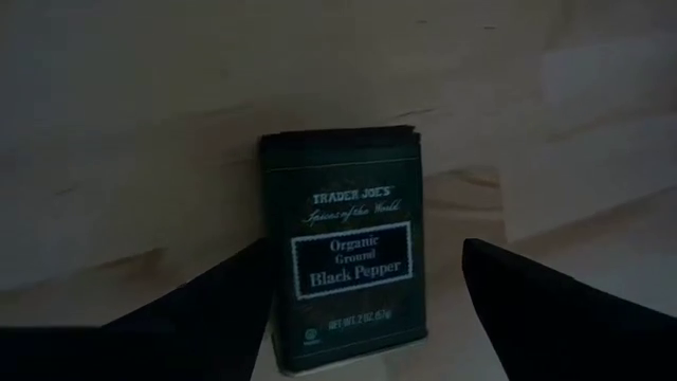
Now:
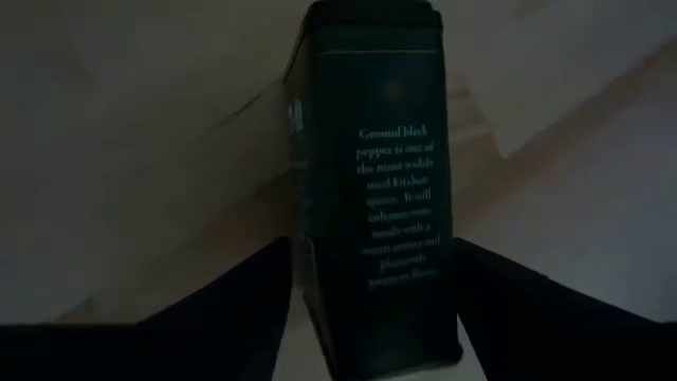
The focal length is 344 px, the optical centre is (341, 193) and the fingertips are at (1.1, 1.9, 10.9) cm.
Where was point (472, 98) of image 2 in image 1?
[500, 188]
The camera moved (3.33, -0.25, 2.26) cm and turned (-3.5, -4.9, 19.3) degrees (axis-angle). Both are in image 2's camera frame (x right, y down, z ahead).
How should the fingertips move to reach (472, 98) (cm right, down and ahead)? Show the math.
Match in image 1: (500, 188)
Lens distortion: small
Corrected for the turn = (500, 188) rotated by (3.5, 4.9, -19.3) degrees = (523, 106)
Disparity in x = 523 - 472 = 51 px
Pixels from centre = 523 - 341 = 182 px
Depth = (focal length * move right - pixels from centre * move ahead) / disparity = (344 * 3.33 - 182 * 2.26) / 51 = (1145.52 - 411.32) / 51 = 734.2 / 51 = 14.4 cm
Right of the camera = (x - centre x) * depth / focal length = (472 - 341) * 14.4 / 344 = 5.5 cm
Down from the camera = (y - centre y) * depth / focal length = (98 - 193) * 14.4 / 344 = -4.0 cm
Offset = (right, down, depth) - fingertips = (5.5, -4.0, 14.4) - (1.1, 1.9, 10.9) = (4.4, -5.9, 3.5) cm
If I closed now, would that point be between the fingertips? no
